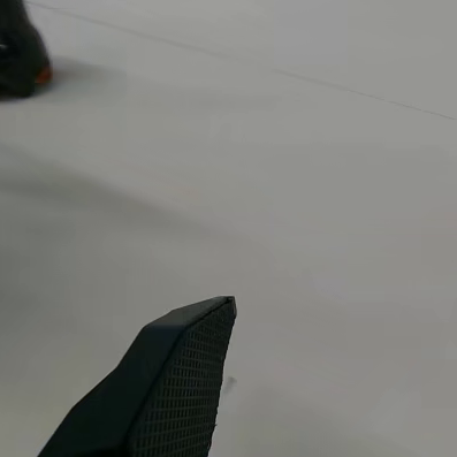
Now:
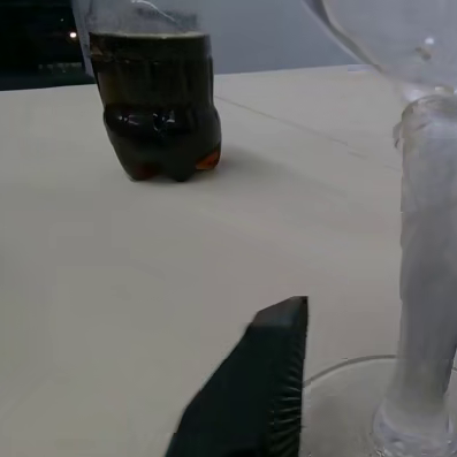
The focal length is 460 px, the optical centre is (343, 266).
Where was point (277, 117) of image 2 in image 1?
[91, 17]
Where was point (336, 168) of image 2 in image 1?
[158, 65]
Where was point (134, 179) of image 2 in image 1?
out of view
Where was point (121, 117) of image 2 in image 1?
out of view
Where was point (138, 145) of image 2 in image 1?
out of view
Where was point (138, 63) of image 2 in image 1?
out of view
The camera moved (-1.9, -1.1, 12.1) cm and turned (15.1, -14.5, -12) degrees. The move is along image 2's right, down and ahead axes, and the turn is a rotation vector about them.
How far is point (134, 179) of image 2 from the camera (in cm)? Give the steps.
Match in image 1: out of view, so can't triangulate
Depth ≈ 27.0 cm
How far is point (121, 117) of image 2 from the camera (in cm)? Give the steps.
Match in image 1: out of view, so can't triangulate
Depth ≈ 24.8 cm
